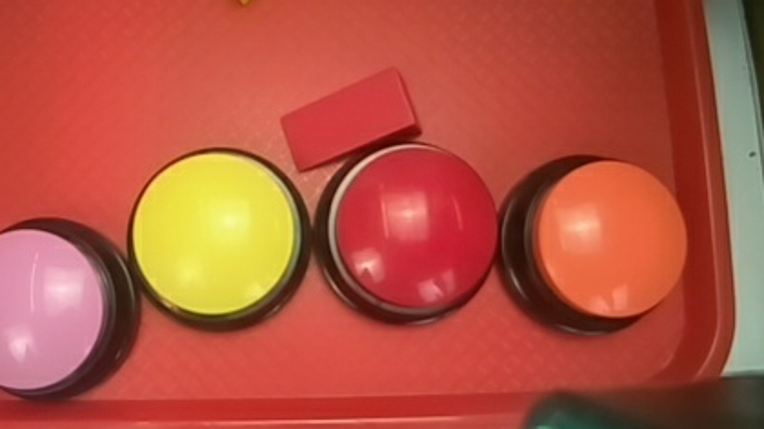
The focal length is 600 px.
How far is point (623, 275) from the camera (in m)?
0.263
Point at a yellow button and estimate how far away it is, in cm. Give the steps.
Position in the image: (217, 237)
Opposite edges: (155, 300), (281, 174)
Size in the image = √((281 − 155)² + (300 − 174)²) = 178 px
True size ≈ 7.9 cm
Depth = focal length × true size / size in the image = 600 × 7.9 / 178 = 26.6 cm
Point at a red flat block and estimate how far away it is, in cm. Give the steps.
Position in the image: (350, 120)
Opposite edges: (286, 141), (410, 99)
Size in the image = √((410 − 286)² + (141 − 99)²) = 131 px
True size ≈ 6.3 cm
Depth = focal length × true size / size in the image = 600 × 6.3 / 131 = 28.9 cm
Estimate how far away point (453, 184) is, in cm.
26.8
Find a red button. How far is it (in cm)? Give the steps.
Position in the image: (413, 226)
Opposite edges: (411, 144), (411, 320)
Size in the image = 320 − 144 = 176 px
True size ≈ 8.0 cm
Depth = focal length × true size / size in the image = 600 × 8.0 / 176 = 27.3 cm
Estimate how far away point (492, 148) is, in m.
0.302
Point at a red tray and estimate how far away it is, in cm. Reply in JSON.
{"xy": [79, 66], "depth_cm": 30.3}
